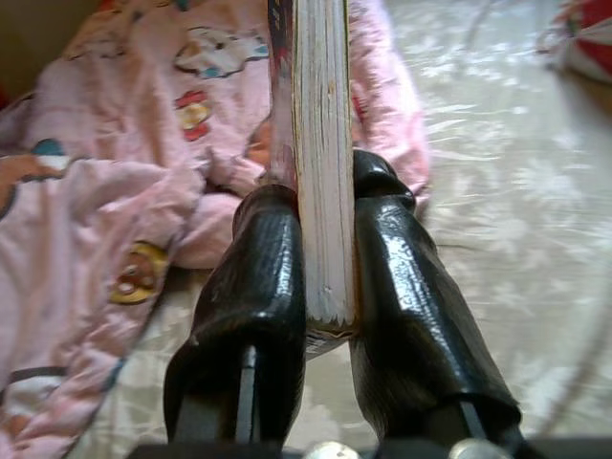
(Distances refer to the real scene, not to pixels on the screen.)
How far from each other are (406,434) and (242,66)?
0.730 m

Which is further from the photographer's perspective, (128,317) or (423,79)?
(423,79)

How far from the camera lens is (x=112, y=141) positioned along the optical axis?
0.593 metres

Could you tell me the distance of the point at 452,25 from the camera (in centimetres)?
79.5

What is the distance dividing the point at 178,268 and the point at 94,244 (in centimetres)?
9.6

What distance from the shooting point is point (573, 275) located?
0.433 meters

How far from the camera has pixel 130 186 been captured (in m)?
0.465

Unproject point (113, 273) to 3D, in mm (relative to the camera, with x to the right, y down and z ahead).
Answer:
(-207, 52, 419)

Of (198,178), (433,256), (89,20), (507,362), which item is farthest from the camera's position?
(89,20)

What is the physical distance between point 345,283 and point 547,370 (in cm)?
40.7

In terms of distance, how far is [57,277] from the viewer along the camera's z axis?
0.412 meters

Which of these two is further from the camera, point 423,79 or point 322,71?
point 423,79

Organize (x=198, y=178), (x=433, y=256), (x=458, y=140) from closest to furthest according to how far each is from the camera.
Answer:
(x=433, y=256) → (x=198, y=178) → (x=458, y=140)

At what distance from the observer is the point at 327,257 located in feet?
0.219

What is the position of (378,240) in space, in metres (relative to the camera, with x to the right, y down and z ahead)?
(0.013, 0.002, 0.064)

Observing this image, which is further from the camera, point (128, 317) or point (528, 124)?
point (528, 124)

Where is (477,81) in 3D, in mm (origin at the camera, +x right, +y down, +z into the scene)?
(308, -254, 667)

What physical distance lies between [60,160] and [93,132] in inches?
6.51

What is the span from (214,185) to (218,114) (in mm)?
196

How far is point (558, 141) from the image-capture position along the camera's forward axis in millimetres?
565

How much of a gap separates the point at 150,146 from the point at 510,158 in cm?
53.1

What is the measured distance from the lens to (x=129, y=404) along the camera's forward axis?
378 millimetres

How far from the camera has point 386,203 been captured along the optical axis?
2.83 inches
